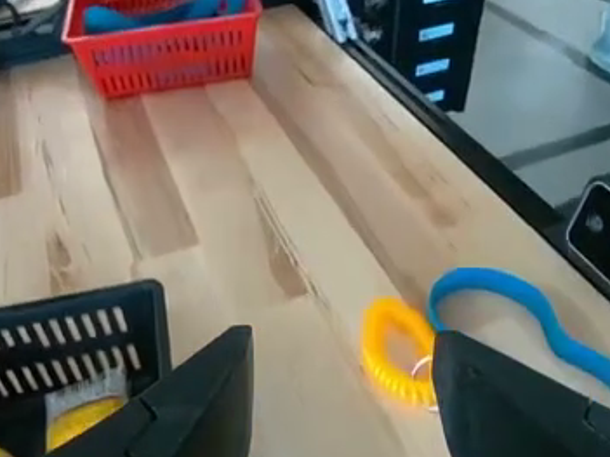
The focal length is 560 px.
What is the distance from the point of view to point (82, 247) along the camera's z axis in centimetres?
33.8

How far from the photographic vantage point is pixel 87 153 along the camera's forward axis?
41.2cm

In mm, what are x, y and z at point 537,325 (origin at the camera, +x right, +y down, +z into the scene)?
(117, 49, 281)

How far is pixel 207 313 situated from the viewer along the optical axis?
0.30m

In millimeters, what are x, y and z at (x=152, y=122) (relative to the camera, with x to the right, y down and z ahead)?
(-118, -81, 438)

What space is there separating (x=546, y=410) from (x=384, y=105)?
1.279 feet

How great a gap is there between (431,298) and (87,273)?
0.635 feet

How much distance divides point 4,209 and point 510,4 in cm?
277.2

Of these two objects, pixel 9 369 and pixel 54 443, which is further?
pixel 9 369

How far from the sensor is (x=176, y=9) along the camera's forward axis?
0.51 m

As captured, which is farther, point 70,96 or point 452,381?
point 70,96

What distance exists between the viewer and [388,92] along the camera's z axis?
1.494 feet

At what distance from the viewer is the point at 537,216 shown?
13.36 inches

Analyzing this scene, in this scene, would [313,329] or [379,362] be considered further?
[313,329]

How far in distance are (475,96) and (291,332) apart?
6.409 ft

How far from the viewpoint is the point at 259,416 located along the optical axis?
0.822 ft

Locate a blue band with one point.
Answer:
(551, 325)

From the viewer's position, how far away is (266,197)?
36.5cm
